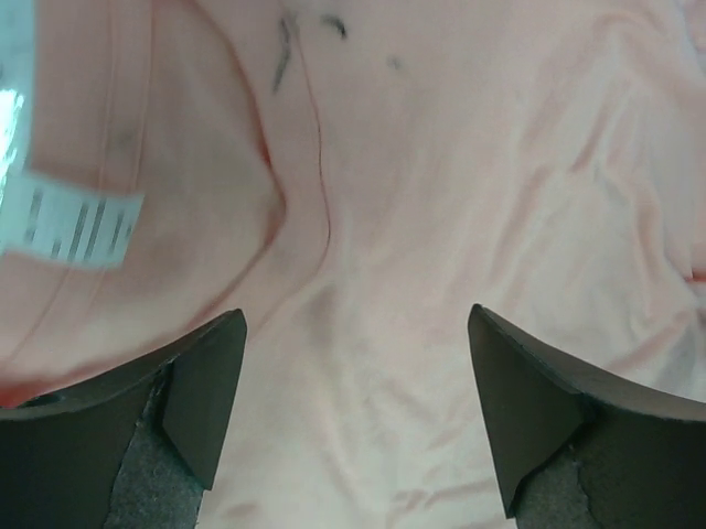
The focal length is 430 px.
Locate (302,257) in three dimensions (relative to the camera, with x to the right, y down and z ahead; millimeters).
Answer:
(-24, -4, 184)

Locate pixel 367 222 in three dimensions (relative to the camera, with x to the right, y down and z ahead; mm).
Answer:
(4, -19, 191)

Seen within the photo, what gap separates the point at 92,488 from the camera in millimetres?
66

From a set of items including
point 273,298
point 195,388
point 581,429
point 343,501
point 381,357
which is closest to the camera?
point 581,429

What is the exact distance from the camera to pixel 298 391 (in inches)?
8.40

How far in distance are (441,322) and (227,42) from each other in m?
0.170

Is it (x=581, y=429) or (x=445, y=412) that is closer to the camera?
(x=581, y=429)

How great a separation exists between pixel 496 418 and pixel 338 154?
0.112 m

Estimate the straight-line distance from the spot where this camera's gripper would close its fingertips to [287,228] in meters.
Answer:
0.051

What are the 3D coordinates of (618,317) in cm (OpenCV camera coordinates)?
(20.0, 4.0, 33.1)

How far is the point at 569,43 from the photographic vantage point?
20.1cm

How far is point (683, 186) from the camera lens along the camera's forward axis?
0.975ft

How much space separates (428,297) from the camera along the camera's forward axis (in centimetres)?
22.7

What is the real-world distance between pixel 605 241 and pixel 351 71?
8.34 inches

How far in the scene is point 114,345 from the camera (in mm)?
162

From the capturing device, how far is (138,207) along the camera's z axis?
14.7cm

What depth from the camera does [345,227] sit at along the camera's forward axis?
187mm

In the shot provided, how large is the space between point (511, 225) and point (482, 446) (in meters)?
0.177

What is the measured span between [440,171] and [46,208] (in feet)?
0.498

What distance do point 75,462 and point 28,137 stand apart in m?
0.108

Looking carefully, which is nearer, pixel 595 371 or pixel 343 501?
pixel 595 371

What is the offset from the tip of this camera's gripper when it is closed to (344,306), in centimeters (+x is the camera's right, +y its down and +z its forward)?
(-0.5, 0.1, 5.5)

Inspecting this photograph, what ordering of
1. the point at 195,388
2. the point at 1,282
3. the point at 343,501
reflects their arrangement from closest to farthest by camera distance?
the point at 195,388 → the point at 1,282 → the point at 343,501

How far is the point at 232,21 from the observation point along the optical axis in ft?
0.449

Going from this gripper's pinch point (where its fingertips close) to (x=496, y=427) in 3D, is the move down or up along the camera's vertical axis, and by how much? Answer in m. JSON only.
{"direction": "down", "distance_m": 0.026}

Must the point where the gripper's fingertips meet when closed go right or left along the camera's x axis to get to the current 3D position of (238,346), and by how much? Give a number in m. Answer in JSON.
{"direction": "left", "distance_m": 0.037}

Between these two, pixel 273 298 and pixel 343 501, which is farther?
pixel 343 501
